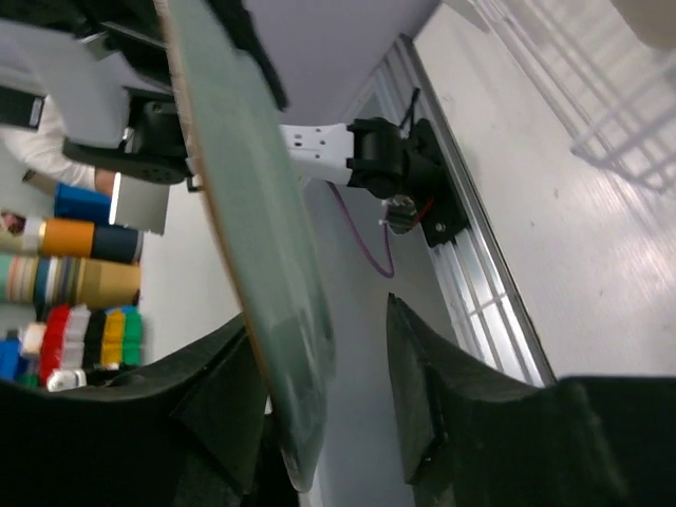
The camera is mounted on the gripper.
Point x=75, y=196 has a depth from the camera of 2361 mm.
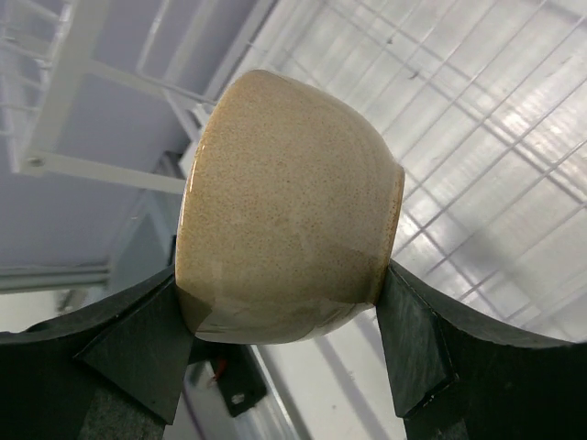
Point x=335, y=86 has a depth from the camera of 374 mm.
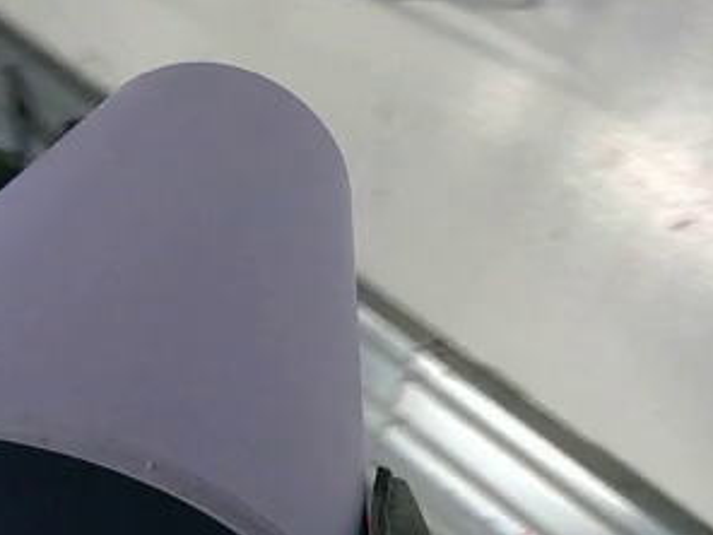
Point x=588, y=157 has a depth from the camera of 418 mm.
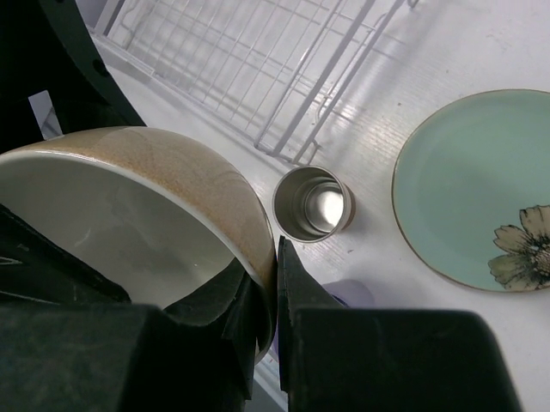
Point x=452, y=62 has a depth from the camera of 369 mm.
